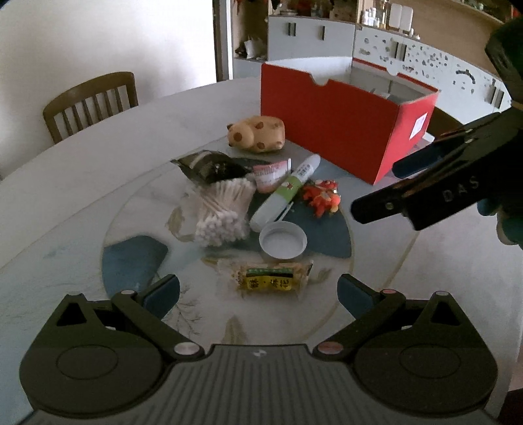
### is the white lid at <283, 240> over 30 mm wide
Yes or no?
yes

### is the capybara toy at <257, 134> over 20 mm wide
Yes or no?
yes

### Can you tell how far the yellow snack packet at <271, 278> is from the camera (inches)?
roughly 6.9 in

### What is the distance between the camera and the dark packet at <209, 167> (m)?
roughly 0.246 m

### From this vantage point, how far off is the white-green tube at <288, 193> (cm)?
roughly 24.1 cm

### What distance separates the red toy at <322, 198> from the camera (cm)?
roughly 23.9 cm

